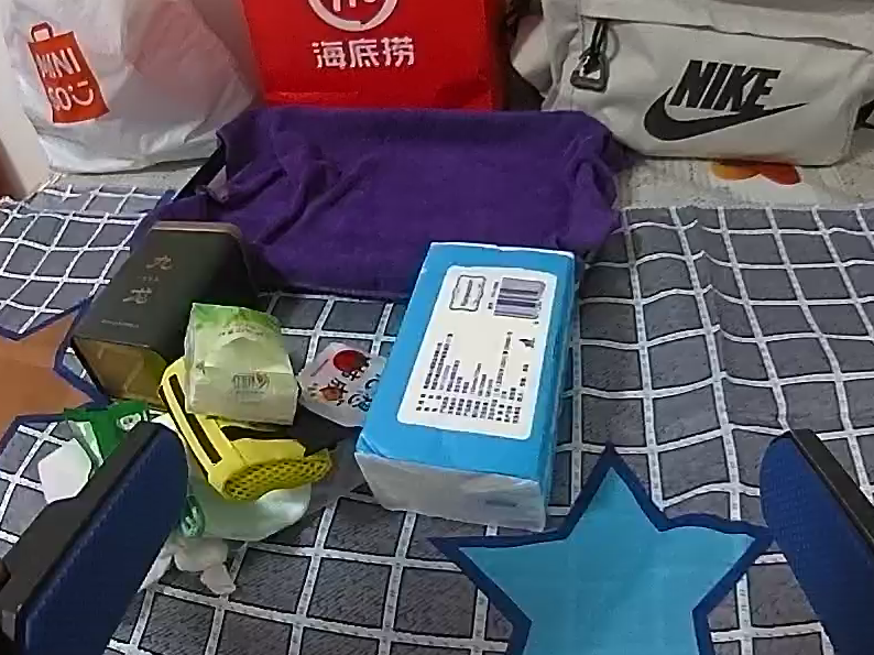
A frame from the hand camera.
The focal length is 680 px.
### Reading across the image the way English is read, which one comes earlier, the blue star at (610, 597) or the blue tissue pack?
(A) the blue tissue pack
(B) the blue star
(A)

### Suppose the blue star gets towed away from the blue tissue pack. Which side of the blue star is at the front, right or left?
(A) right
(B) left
(A)

